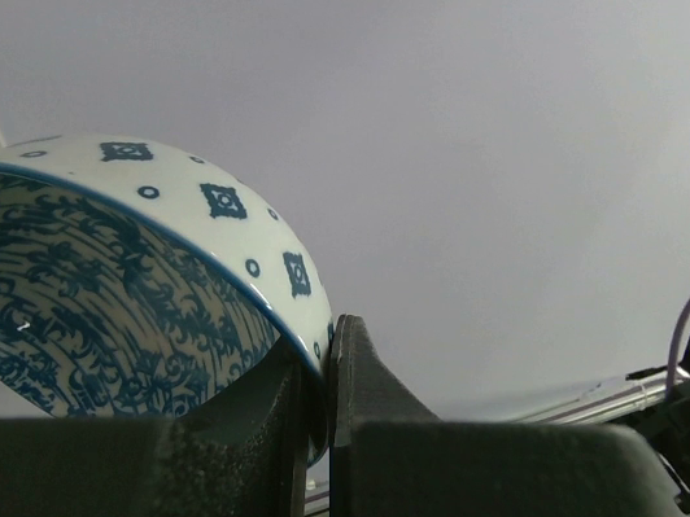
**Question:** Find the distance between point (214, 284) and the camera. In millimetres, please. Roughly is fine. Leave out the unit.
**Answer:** 158

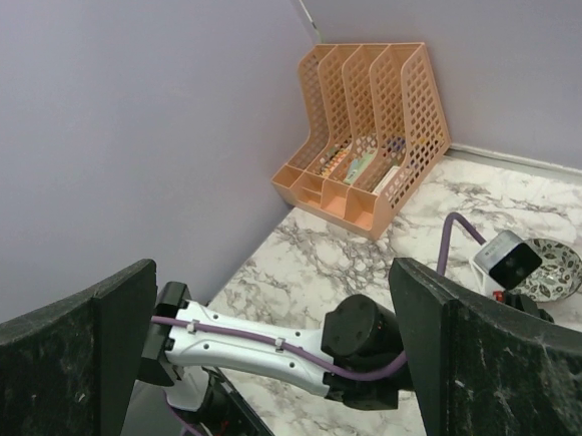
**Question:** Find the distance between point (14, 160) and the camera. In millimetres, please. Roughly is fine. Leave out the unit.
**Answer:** 686

